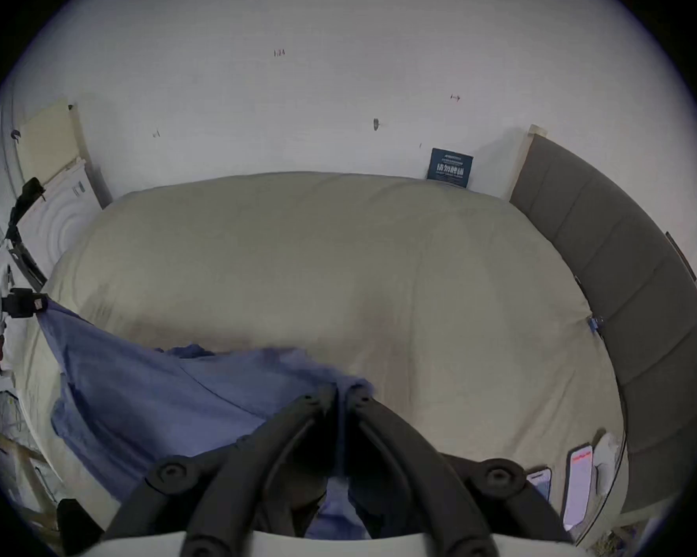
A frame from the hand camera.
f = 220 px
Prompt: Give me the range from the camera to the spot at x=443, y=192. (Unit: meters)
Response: 0.677

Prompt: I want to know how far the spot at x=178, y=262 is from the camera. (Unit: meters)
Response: 0.411

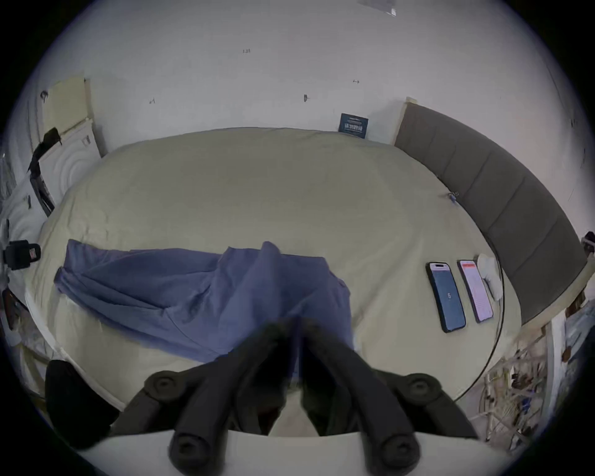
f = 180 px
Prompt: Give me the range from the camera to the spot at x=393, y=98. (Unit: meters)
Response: 0.734

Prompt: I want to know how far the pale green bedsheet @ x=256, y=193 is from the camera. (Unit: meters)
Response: 0.389

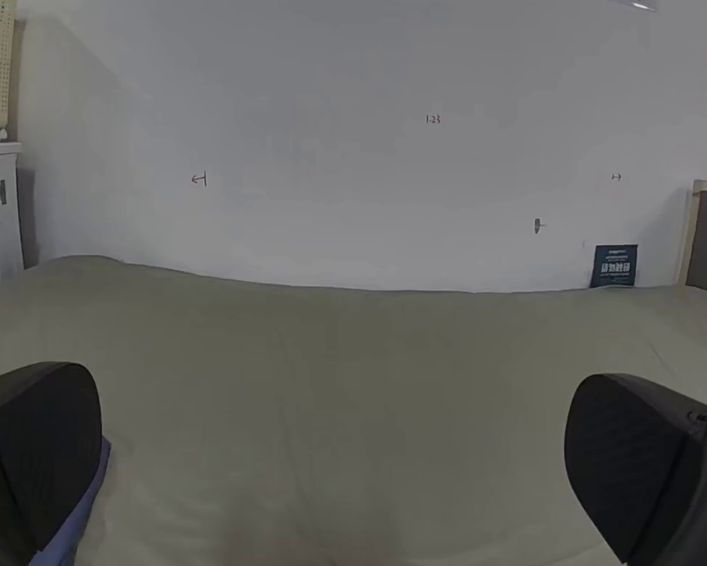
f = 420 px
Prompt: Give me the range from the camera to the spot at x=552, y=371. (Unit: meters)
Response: 0.715

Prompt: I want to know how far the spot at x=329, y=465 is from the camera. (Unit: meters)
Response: 0.501

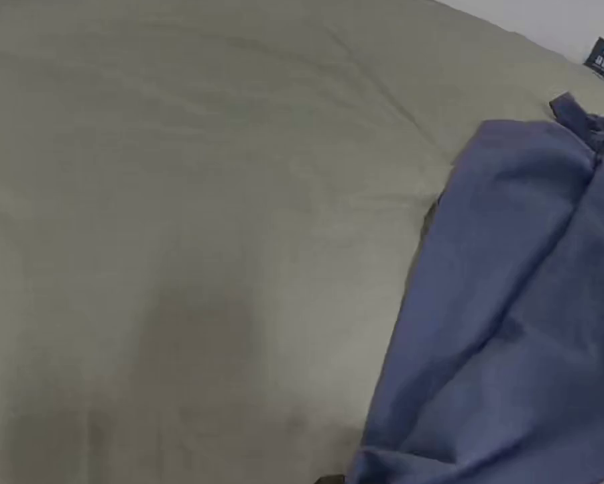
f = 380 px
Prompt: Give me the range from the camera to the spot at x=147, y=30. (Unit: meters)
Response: 0.343

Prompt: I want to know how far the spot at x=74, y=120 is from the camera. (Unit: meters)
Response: 0.223

